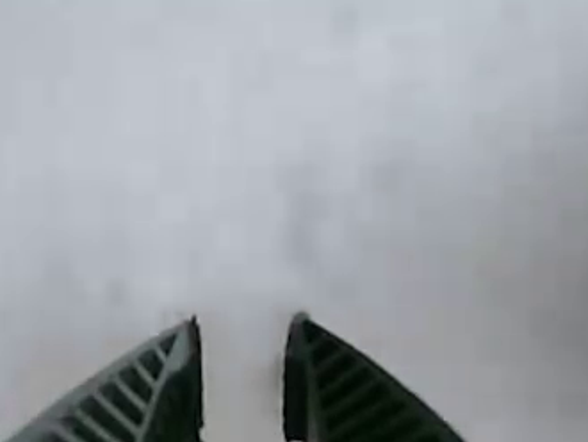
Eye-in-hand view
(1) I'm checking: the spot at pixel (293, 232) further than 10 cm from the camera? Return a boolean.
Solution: true
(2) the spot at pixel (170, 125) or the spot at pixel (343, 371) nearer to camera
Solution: The spot at pixel (343, 371) is in front.
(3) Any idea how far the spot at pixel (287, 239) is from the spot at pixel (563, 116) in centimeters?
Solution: Estimated: 6.1 cm.
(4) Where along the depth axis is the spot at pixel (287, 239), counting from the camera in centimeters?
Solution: About 17.6 cm.
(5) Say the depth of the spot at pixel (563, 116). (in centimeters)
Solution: 16.1 cm from the camera.
